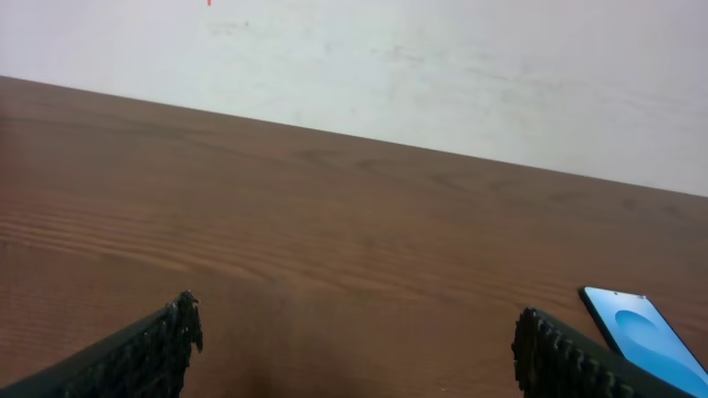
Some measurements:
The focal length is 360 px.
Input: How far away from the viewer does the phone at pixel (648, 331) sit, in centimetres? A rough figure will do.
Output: About 34 centimetres.
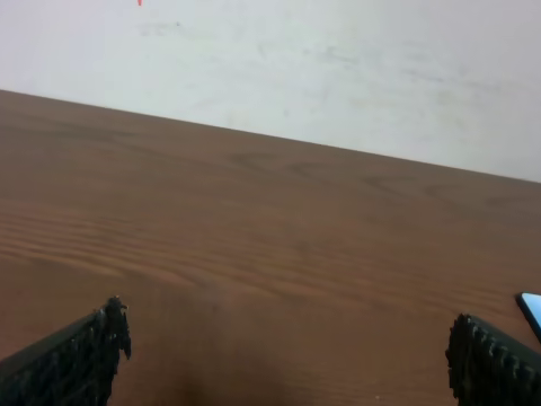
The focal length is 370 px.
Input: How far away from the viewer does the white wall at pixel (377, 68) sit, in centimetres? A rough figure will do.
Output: About 55 centimetres.
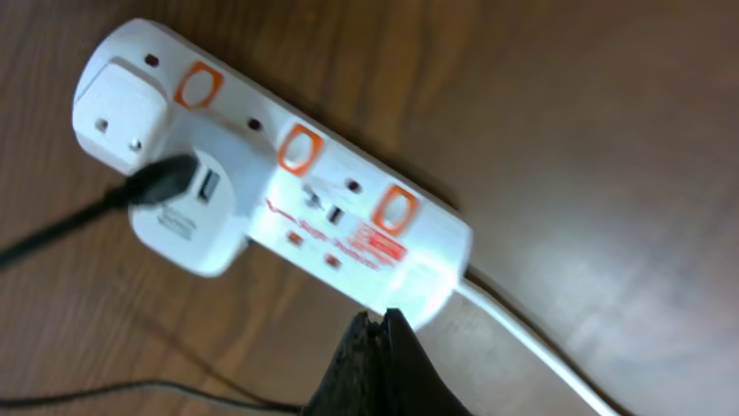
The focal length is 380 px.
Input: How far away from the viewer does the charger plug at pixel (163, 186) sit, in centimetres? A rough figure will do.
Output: About 13 centimetres.
